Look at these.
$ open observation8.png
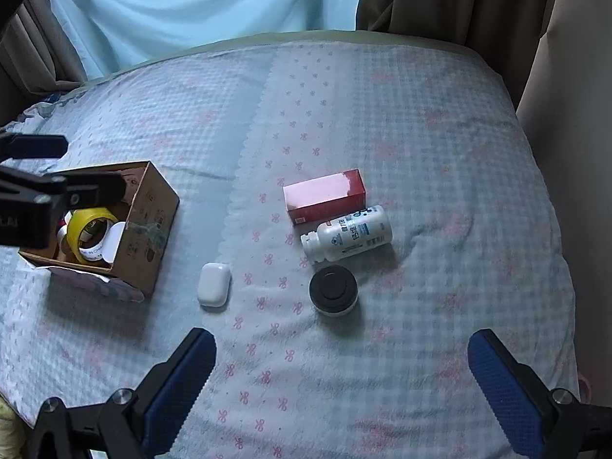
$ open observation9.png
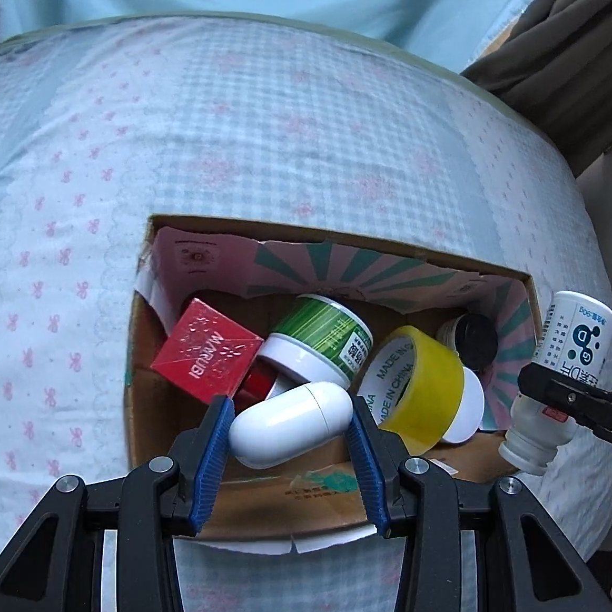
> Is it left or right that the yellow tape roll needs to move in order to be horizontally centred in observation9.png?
left
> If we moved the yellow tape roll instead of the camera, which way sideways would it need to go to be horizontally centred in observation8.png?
right
